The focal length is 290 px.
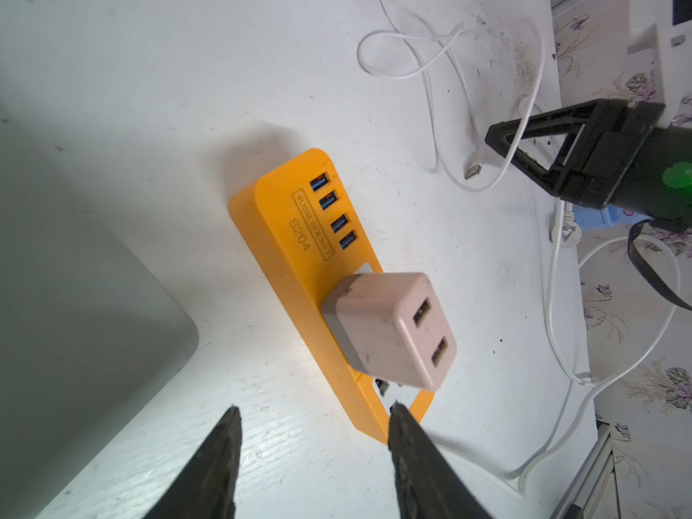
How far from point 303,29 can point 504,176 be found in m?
0.276

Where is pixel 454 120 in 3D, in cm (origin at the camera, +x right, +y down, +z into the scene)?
(10.3, -12.5, 29.0)

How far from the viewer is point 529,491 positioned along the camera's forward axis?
343mm

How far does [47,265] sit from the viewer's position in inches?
3.69

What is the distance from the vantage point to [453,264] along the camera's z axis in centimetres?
27.2

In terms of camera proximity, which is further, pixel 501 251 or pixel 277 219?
pixel 501 251

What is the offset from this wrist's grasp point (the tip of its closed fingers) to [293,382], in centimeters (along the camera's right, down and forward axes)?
(-2.1, 1.4, 6.3)

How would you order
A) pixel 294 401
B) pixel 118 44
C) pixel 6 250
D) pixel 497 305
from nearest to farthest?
pixel 6 250 → pixel 118 44 → pixel 294 401 → pixel 497 305

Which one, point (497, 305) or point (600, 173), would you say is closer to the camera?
point (600, 173)

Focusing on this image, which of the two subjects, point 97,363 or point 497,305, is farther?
point 497,305

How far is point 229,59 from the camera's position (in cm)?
14.5

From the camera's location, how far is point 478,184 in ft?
1.028

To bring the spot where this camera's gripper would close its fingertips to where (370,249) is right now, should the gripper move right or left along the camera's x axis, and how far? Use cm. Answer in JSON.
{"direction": "right", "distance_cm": 2.2}

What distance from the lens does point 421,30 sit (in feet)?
0.862

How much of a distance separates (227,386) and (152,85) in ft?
0.437

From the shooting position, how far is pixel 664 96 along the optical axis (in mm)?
512

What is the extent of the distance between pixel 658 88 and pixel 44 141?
0.777m

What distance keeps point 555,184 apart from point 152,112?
0.994 ft

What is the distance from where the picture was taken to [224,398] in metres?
0.133

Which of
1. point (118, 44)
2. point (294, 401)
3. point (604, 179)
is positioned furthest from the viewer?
point (604, 179)

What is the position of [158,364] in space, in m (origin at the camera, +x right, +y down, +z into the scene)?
(-0.077, 0.040, 0.112)

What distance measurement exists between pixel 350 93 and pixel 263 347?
0.542 feet

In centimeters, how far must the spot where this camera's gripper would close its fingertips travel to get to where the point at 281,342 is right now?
6.6

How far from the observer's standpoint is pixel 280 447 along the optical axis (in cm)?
15.0

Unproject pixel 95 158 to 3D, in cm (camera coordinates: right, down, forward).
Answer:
(-10.0, -3.8, 10.6)

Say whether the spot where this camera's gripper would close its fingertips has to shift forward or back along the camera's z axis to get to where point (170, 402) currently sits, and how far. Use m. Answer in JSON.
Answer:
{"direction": "forward", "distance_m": 0.022}

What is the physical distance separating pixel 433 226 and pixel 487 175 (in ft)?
0.390
